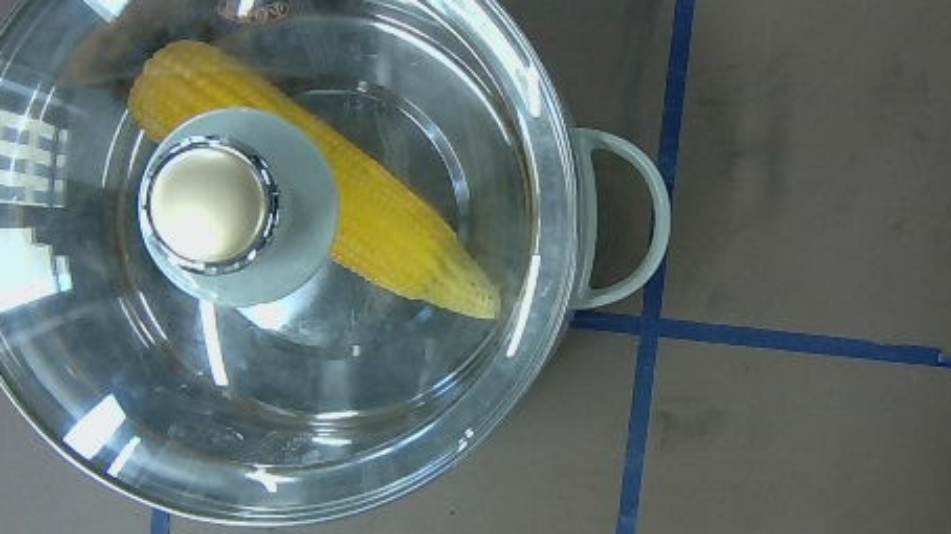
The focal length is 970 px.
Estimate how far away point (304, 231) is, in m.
0.33
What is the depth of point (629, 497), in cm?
51.0
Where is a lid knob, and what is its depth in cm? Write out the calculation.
Position in the image: (210, 210)
Edges: (166, 156), (259, 249)
Size in pixels = sqrt((259 - 166)^2 + (249 - 156)^2) = 132 px
Actual size ≈ 4.1 cm
Depth = focal length * actual size / size in pixels = 970 * 4.1 / 132 = 30.1 cm
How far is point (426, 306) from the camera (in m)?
0.45
